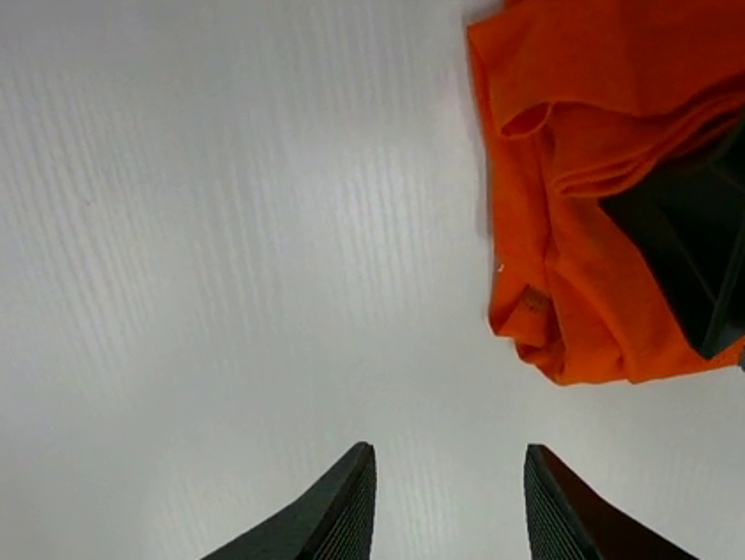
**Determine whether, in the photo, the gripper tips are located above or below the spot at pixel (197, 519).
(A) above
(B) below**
(A)

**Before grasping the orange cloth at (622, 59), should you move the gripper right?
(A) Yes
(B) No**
(A)

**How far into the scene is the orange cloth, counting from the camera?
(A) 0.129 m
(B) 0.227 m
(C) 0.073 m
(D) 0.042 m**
(B)

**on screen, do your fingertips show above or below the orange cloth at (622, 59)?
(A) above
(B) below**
(B)

